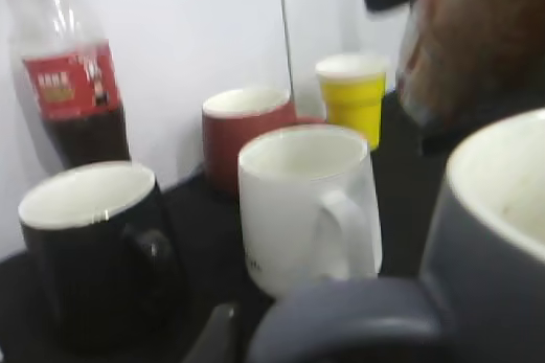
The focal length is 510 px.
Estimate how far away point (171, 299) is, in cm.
28.8
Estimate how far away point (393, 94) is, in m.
0.661
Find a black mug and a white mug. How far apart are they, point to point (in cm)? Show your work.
Black mug: at (101, 244), depth ≈ 27.7 cm
White mug: at (311, 212), depth ≈ 28.6 cm
Difference across the image ≈ 11.5 cm
Depth difference = 28.6 - 27.7 = 0.9 cm
Total distance = sqrt(difference across the image^2 + depth difference^2) = sqrt(11.5^2 + 0.9^2) = 11.5 cm
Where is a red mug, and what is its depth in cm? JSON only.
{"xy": [243, 129], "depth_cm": 42.4}
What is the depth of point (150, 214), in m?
0.292
